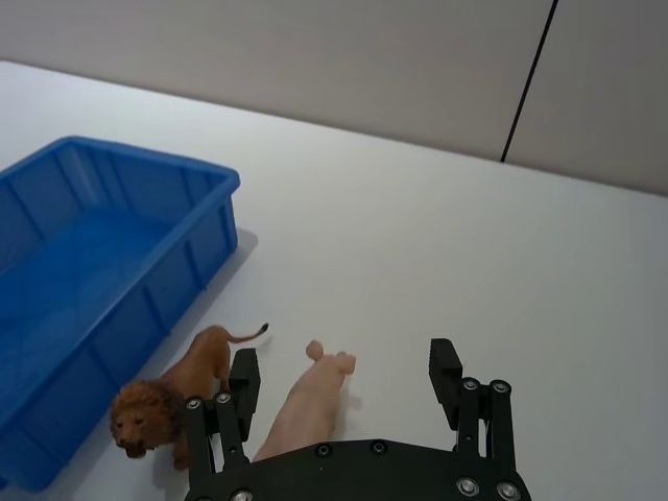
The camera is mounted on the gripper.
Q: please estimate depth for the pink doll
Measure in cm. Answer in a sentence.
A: It's about 21.5 centimeters away.
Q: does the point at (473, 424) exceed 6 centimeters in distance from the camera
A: yes
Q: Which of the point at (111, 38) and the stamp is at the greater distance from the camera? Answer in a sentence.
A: I can't answer that: there isn't a stamp in the photo.
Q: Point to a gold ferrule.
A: I can't tell, because I don't see any gold ferrule.
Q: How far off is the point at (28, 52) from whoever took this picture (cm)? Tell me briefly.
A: 65.3 centimeters or so.
